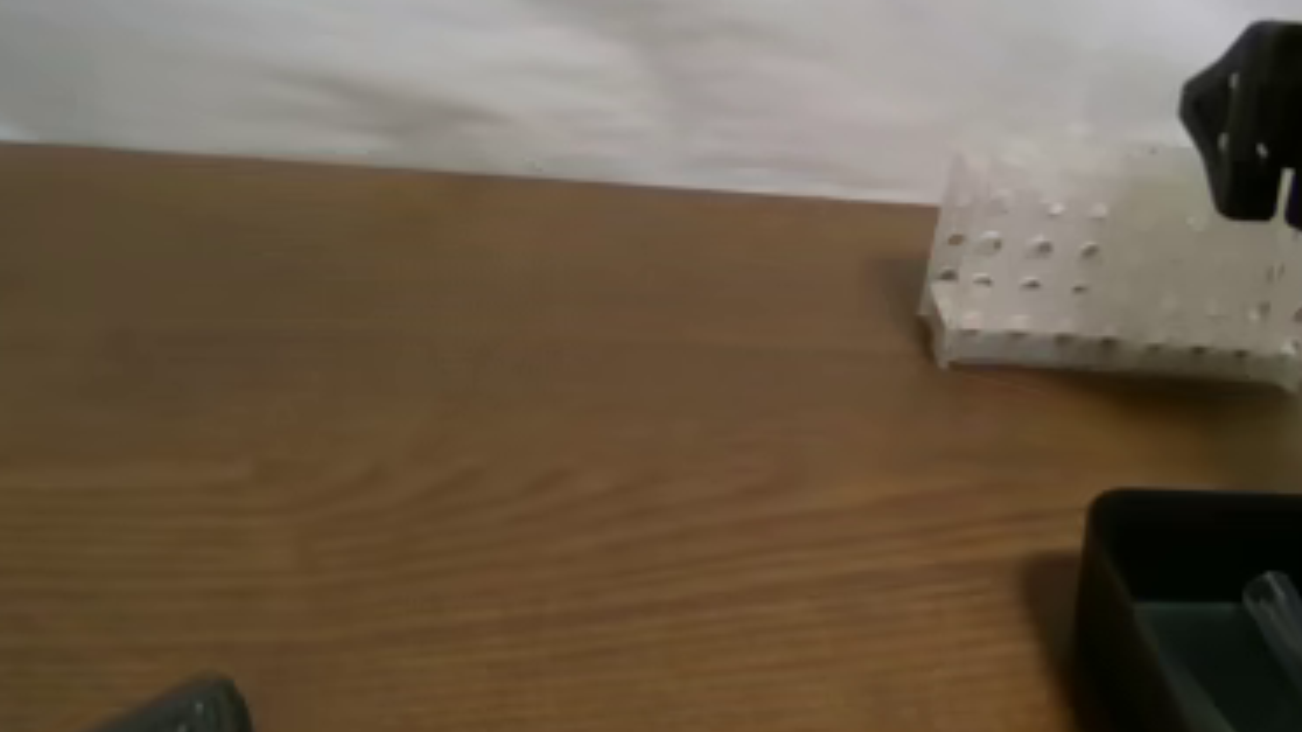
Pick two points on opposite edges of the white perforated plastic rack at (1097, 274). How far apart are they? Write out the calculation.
True span ≈ 10.2 cm
Edges: (1131, 374), (1145, 146)
Apparent span = √((1145 − 1131)² + (374 − 146)²) = 228 px
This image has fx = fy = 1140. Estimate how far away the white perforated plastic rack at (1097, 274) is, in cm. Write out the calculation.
Distance from the camera = focal length × true span / apparent span = 1140 × 10.2 / 228 = 51.0 cm
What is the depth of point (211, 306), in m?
0.475
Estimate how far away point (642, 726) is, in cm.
31.8
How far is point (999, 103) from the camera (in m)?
0.641
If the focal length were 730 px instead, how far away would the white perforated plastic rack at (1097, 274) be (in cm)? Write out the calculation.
Distance from the camera = focal length × true span / apparent span = 730 × 10.2 / 228 = 32.7 cm
